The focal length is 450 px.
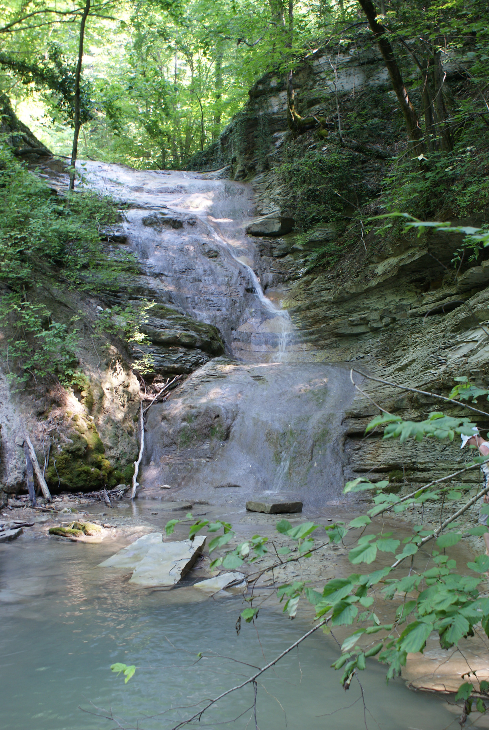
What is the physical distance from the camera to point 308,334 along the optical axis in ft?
41.3

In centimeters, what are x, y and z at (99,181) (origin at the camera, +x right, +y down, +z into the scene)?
(-580, -736, 1812)

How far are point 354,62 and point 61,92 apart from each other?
10.6 meters

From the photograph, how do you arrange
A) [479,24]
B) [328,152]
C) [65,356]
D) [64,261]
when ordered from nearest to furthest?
[479,24], [65,356], [64,261], [328,152]

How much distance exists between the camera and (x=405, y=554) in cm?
168

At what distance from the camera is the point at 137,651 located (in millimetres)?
3209

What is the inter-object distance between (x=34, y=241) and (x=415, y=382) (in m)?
7.95

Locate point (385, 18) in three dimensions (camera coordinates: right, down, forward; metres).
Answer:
(2.84, -6.95, 9.08)

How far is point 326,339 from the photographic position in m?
12.2

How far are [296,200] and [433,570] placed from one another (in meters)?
14.8

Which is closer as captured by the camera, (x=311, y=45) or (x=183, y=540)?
(x=183, y=540)

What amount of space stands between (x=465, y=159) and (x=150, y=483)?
873 cm

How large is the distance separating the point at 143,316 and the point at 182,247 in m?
4.58

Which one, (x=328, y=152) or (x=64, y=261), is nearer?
(x=64, y=261)

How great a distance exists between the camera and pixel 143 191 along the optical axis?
18.7 m

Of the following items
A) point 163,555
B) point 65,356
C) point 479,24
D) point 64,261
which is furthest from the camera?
point 64,261

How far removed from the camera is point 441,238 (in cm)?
921

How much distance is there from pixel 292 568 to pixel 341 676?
1918 millimetres

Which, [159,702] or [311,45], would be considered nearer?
[159,702]

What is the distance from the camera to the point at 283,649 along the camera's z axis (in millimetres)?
3221

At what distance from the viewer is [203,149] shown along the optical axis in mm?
24531

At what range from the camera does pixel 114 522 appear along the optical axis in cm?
664

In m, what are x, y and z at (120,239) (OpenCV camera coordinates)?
(-3.86, -3.90, 14.09)
